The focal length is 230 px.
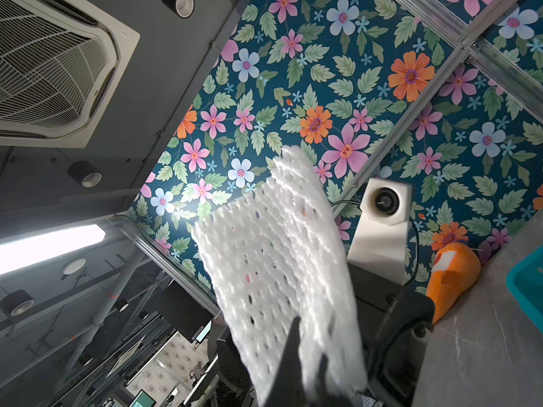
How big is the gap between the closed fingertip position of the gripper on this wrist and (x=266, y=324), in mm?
25

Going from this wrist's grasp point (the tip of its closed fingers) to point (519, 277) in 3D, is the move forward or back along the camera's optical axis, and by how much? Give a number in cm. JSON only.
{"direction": "forward", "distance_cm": 24.4}

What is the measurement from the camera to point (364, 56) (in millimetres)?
585

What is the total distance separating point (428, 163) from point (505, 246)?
0.273m

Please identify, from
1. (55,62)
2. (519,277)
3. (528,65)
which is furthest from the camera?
(55,62)

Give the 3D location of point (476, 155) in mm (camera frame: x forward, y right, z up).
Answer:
(554, 564, 123)

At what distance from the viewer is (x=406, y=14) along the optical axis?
0.543 meters

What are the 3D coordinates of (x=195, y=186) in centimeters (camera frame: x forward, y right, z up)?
(78.2, -24.0, 5.2)

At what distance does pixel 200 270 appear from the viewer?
2.722ft

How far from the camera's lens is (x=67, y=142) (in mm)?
1739

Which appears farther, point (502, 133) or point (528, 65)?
point (502, 133)

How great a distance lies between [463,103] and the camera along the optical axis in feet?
1.779

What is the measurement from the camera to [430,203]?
1.989ft

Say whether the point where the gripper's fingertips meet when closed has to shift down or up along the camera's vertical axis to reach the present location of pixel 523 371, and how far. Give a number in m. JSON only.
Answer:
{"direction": "down", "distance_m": 0.223}

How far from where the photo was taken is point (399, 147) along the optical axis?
60.3 cm

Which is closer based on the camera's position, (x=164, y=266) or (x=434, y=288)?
(x=434, y=288)

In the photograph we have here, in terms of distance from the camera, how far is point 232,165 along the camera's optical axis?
2.417ft

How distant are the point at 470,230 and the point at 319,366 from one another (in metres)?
0.767

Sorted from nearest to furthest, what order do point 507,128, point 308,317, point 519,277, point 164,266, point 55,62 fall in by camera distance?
point 308,317, point 519,277, point 507,128, point 164,266, point 55,62

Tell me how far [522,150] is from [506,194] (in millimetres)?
114

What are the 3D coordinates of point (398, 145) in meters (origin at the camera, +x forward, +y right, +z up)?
(0.603, 0.363, 0.154)

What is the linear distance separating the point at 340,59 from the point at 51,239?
85.4cm

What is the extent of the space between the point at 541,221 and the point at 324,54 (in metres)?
0.668

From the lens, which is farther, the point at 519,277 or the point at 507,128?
the point at 507,128

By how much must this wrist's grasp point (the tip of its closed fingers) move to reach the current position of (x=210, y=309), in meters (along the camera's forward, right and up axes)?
(0.717, -0.212, -0.287)

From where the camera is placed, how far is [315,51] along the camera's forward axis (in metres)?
0.616

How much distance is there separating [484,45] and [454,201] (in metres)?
0.372
